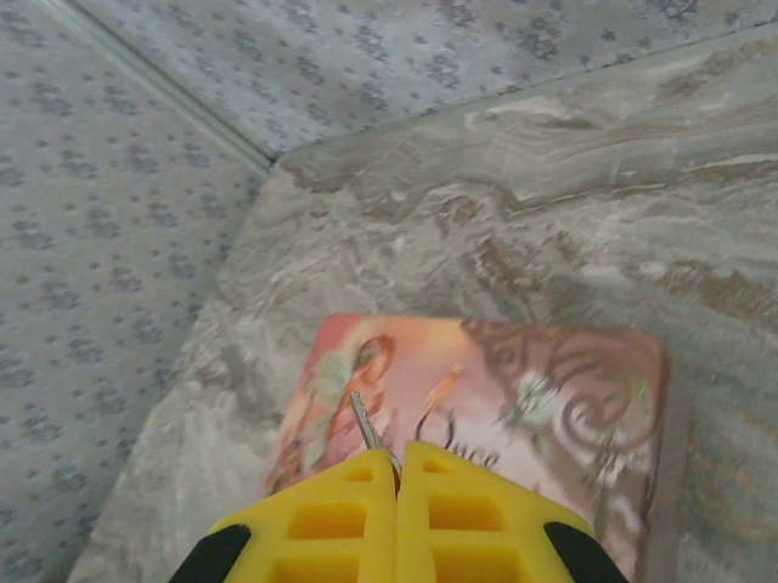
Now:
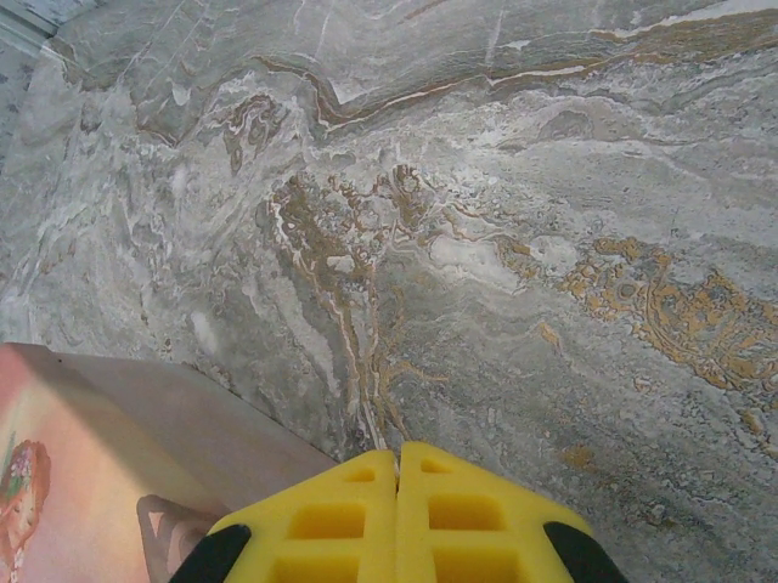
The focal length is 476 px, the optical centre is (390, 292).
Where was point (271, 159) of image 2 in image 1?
[471, 230]
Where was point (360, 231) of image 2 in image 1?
[535, 265]
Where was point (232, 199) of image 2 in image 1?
[442, 252]
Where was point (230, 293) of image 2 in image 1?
[442, 304]
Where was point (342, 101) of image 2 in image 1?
[520, 199]
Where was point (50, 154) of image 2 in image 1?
[282, 231]
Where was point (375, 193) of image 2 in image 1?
[544, 245]
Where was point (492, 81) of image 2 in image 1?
[614, 190]
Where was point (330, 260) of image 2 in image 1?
[515, 281]
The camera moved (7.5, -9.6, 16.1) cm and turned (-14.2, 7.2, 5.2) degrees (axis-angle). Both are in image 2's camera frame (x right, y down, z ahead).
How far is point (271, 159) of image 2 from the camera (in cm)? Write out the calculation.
Match in image 1: (471, 230)
Lens distortion: small
With the camera's turn undone = (471, 230) rotated by (14.2, -7.2, -5.2) degrees = (402, 100)
Disparity in x = 402 - 271 = 131 px
Pixels from centre = 402 - 390 = 12 px
Depth = (focal length * move right - pixels from centre * move ahead) / disparity = (476 * 7.5 - 12 * 16.1) / 131 = (3570 - 193.2) / 131 = 3376.8 / 131 = 25.8 cm
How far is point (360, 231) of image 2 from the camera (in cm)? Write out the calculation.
Match in image 1: (535, 265)
Lens distortion: small
With the camera's turn undone = (535, 265) rotated by (14.2, -7.2, -5.2) degrees = (468, 134)
Disparity in x = 468 - 360 = 108 px
Pixels from centre = 468 - 390 = 78 px
Depth = (focal length * move right - pixels from centre * move ahead) / disparity = (476 * 7.5 - 78 * 16.1) / 108 = (3570 - 1255.8) / 108 = 2314.2 / 108 = 21.4 cm
